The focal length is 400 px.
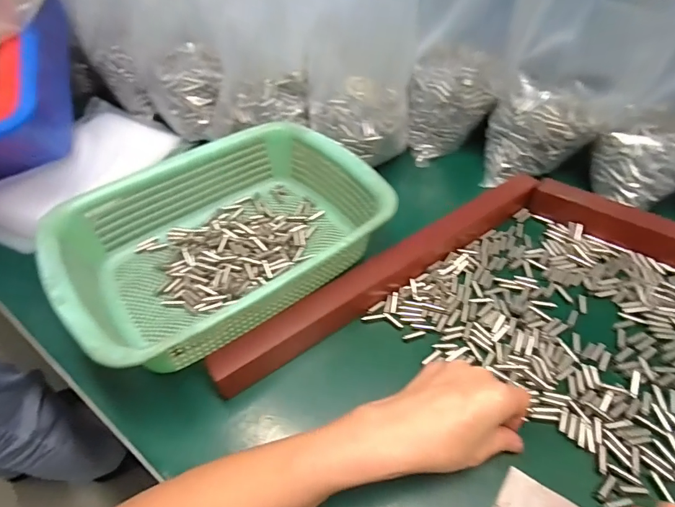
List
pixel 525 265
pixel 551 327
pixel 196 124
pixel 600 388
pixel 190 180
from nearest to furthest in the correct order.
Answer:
1. pixel 600 388
2. pixel 551 327
3. pixel 525 265
4. pixel 190 180
5. pixel 196 124

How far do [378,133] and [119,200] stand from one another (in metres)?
0.292

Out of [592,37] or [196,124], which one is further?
[196,124]

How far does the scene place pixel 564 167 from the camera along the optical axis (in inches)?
20.81

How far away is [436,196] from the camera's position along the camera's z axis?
0.615m

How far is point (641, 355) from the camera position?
0.349 m

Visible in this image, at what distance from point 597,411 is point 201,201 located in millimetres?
442

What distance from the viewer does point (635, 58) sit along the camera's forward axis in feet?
1.344

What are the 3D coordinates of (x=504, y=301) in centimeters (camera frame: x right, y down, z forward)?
(16.2, 4.7, 39.0)

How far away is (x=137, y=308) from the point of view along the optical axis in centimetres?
39.1

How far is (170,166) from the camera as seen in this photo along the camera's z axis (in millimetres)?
444

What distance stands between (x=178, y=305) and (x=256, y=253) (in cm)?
9.3

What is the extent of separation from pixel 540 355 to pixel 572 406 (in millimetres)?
45

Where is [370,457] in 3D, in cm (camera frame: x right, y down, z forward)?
(1.9, 12.2, 23.9)

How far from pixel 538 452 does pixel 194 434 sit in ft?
0.886

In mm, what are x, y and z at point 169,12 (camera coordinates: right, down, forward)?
(-221, -316, 540)

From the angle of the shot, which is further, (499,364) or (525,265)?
(525,265)

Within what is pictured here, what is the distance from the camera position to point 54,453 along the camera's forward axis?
756mm

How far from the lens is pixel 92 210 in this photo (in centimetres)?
40.2

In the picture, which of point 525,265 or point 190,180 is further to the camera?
point 190,180

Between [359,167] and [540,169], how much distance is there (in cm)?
24.1

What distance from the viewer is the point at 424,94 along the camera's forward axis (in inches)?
20.50

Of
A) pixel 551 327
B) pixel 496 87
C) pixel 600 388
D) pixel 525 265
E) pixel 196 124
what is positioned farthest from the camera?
pixel 196 124
